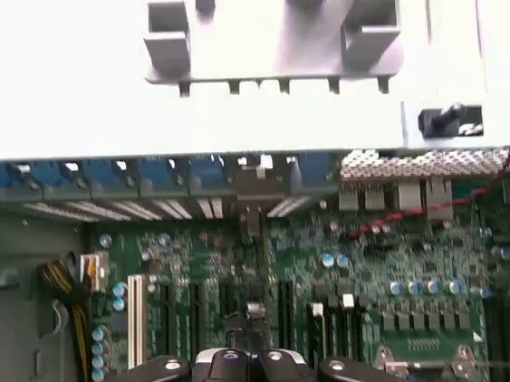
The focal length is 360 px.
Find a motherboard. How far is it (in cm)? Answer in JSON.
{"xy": [397, 294], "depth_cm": 24.7}
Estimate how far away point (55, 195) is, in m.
0.148
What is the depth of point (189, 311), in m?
0.249
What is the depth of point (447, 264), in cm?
25.0
